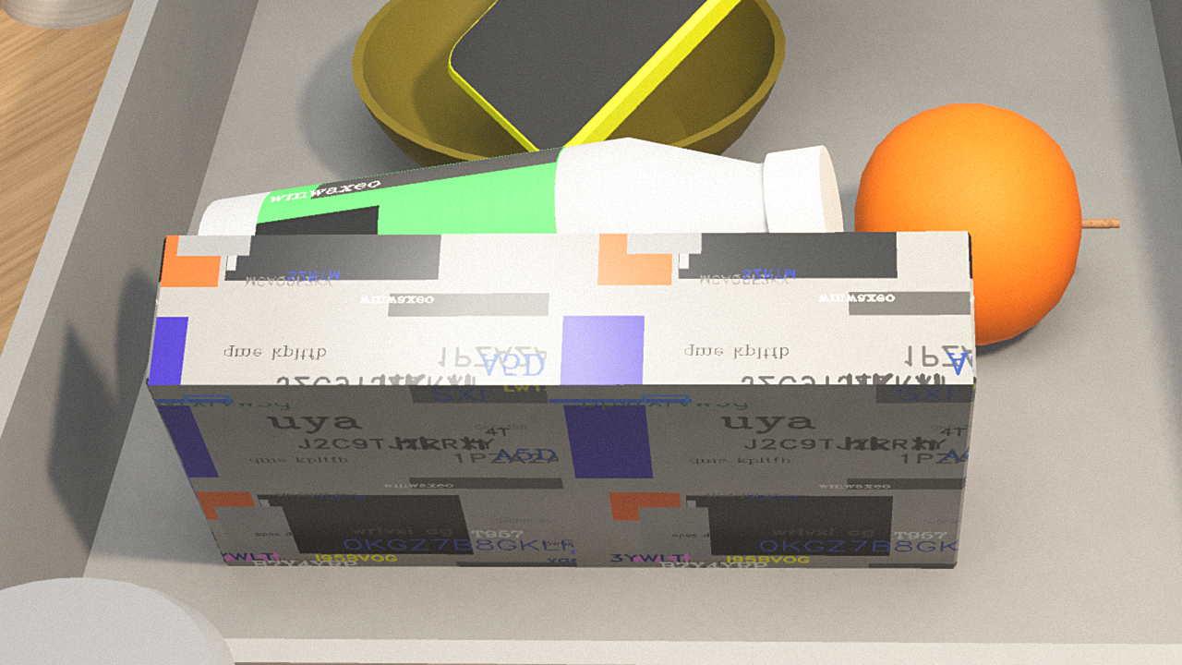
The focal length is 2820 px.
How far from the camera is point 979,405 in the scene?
731 millimetres

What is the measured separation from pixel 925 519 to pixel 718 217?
85 millimetres

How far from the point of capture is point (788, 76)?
865mm

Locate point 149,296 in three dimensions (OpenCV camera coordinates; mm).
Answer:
(-120, -10, 765)

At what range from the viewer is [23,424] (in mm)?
642

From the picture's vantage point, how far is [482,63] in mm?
793

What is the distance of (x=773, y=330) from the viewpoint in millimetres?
608

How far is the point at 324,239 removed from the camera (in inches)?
24.66

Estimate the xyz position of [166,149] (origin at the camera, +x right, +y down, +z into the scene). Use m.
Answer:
(-0.118, -0.051, 0.786)

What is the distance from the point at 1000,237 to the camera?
711 mm

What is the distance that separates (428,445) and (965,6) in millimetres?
330

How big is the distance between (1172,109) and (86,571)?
352mm

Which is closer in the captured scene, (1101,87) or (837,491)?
(837,491)

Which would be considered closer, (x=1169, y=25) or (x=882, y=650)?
(x=882, y=650)

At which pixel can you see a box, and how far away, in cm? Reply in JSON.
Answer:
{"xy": [572, 397], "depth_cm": 61.0}

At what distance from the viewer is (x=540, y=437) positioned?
62.7cm

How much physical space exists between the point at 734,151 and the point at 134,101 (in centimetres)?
18.4

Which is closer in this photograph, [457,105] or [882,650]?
[882,650]
